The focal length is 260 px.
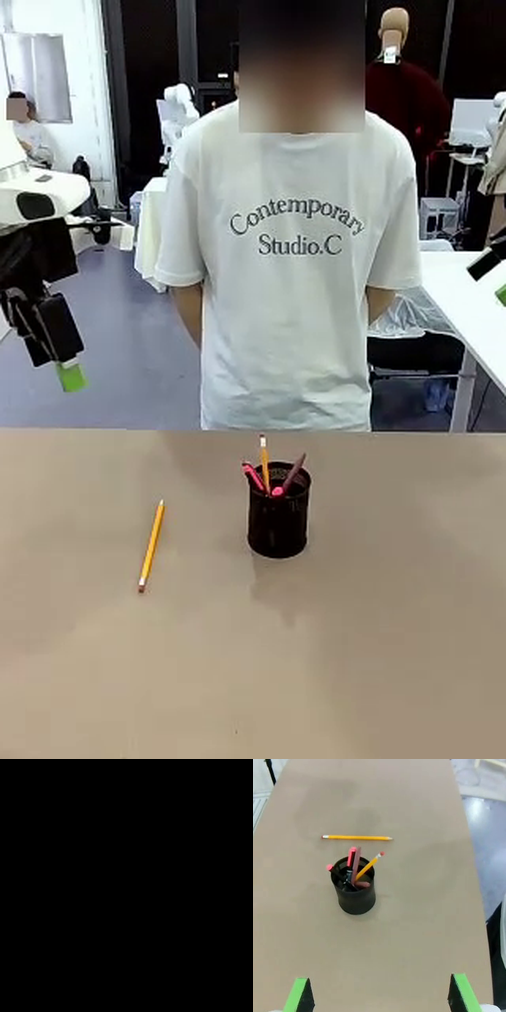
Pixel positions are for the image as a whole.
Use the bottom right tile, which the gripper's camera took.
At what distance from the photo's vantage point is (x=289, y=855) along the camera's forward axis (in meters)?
0.629

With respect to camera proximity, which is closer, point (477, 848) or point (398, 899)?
point (398, 899)

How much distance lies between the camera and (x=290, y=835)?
666mm

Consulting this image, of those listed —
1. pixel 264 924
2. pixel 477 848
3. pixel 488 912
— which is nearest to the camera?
pixel 264 924

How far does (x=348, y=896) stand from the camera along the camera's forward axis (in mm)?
482

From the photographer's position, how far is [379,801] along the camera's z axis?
0.728 m

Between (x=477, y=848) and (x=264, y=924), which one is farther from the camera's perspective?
(x=477, y=848)

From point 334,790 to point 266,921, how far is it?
0.447 meters

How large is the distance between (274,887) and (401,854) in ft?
1.041

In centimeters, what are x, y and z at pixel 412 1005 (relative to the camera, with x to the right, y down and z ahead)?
(6.3, 22.5, 44.7)

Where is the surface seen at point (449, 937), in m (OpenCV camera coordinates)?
(0.147, 0.106, 0.518)

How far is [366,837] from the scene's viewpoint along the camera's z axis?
25.51 inches

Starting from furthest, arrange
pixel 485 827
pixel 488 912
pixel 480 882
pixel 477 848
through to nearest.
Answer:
pixel 485 827 > pixel 477 848 > pixel 480 882 > pixel 488 912

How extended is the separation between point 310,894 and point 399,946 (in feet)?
0.764

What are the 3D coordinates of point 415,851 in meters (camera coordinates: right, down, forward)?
(0.089, -0.086, 0.634)

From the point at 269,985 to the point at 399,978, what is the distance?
0.264 m

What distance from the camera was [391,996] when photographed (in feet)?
1.499

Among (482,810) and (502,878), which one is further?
(482,810)

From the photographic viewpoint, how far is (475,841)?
189.6 centimetres

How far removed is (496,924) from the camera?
710mm

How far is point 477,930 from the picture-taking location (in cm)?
52.5

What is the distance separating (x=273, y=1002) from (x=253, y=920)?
0.636 ft

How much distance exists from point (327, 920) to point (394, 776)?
527 mm
